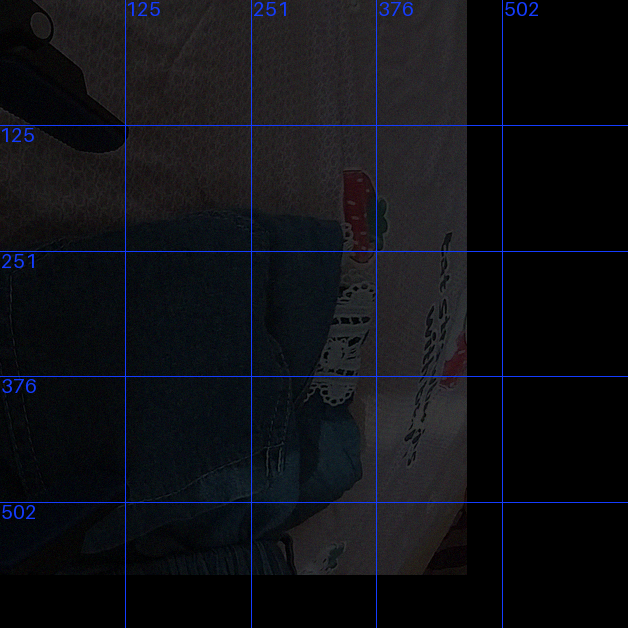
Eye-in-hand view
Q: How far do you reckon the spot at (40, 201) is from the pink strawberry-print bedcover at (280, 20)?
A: 141 mm
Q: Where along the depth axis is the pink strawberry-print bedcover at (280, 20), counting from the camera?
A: 162 mm
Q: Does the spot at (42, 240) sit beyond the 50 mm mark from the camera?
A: Yes
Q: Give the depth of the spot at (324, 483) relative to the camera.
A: 204 mm
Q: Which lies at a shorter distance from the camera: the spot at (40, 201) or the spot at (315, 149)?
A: The spot at (40, 201)
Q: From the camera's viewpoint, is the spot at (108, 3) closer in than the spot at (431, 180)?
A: Yes
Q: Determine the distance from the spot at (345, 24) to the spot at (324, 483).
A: 269 mm
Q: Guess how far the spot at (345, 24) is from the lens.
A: 193 mm
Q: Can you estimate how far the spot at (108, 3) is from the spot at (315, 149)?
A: 122 mm
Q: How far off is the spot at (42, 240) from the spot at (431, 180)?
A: 279 mm
